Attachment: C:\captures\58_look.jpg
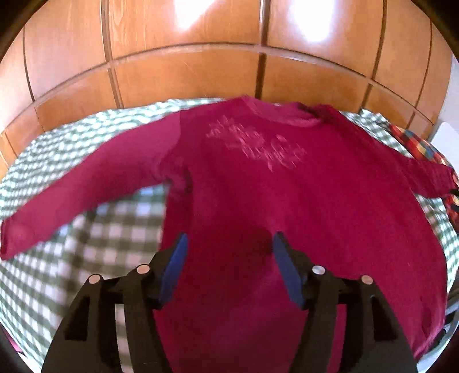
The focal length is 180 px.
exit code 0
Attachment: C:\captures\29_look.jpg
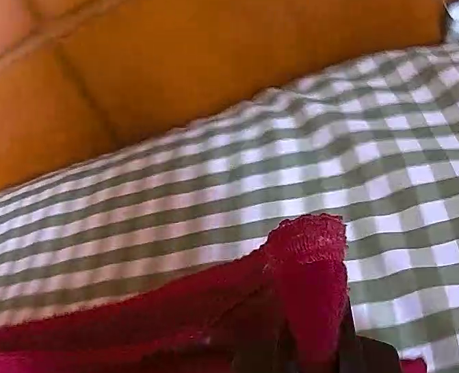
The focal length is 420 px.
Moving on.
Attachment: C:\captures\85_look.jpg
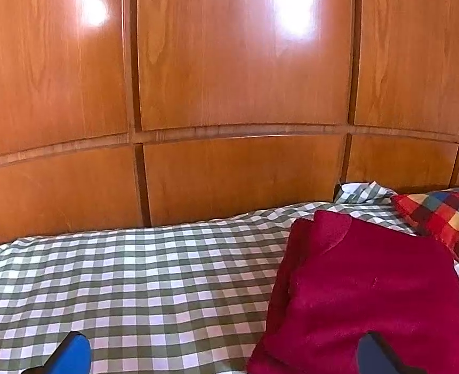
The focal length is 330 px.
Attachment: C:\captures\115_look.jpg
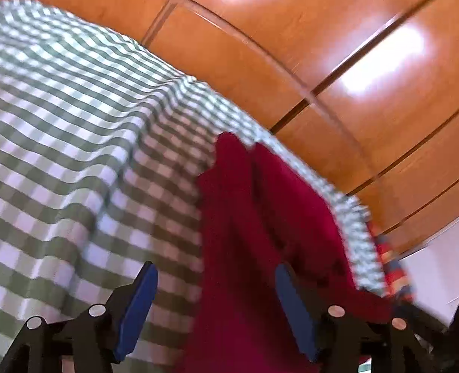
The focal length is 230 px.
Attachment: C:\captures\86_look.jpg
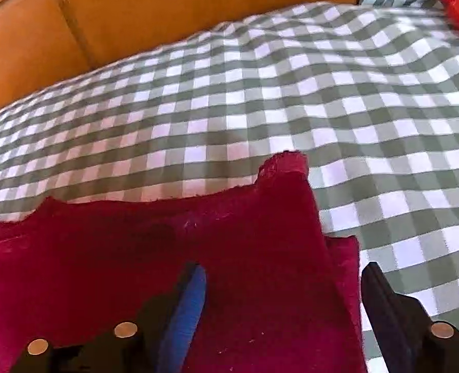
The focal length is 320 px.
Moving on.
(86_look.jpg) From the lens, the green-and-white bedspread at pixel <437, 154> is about 0.170 meters away.
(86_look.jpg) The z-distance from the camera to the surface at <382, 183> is 0.166 meters.
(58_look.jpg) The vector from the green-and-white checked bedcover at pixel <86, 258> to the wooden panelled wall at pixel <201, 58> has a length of 0.449 meters.
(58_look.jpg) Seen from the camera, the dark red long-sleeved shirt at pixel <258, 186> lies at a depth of 0.168 meters.
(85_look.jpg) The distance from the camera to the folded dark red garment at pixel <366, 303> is 0.264 meters.
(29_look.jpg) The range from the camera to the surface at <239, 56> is 0.407 meters.
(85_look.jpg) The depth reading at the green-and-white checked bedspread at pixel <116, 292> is 0.353 meters.
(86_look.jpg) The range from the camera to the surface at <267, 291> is 0.124 meters.
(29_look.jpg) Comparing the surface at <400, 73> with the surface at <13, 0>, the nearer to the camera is the surface at <400, 73>.
